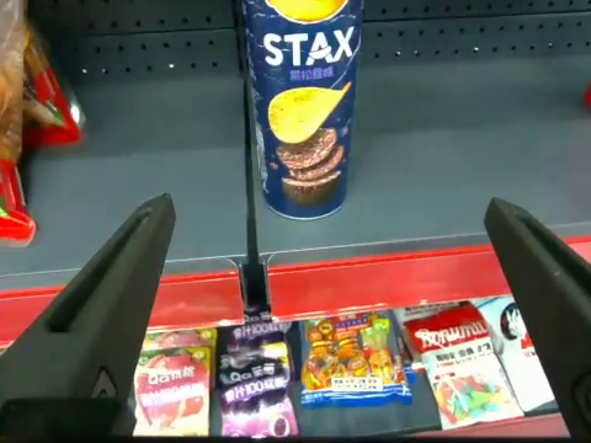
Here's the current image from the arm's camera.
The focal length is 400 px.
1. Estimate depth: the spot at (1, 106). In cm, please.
33.2cm
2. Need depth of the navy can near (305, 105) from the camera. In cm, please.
23.3cm
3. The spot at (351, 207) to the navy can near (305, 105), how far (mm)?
99mm
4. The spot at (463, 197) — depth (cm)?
31.2cm
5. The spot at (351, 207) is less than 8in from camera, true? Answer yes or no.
no
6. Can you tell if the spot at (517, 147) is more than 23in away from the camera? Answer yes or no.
no
